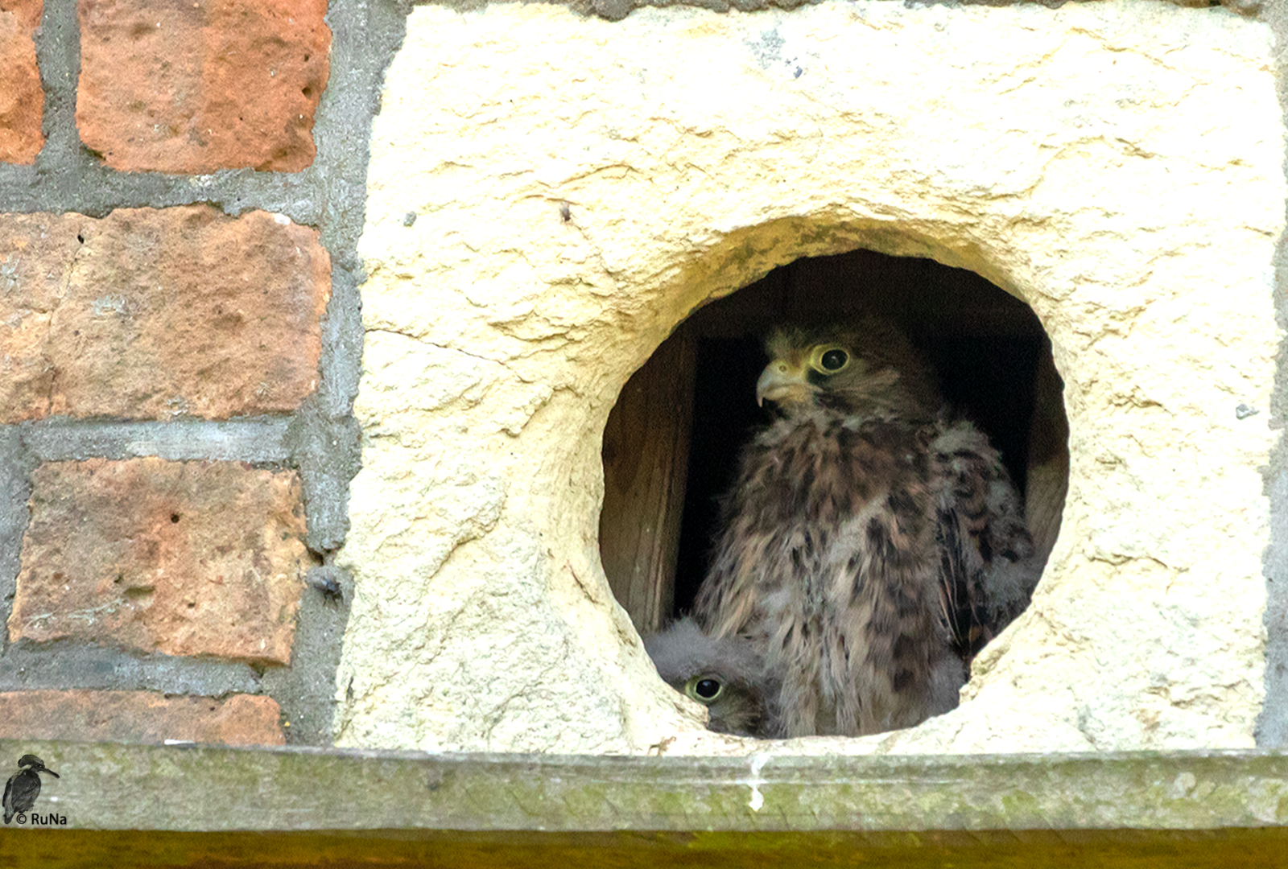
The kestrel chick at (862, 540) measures 14.3 centimetres across.
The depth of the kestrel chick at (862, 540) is 90.0 centimetres.
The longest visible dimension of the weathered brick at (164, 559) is 10.3 centimetres.
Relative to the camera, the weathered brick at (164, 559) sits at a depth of 72.4 centimetres.
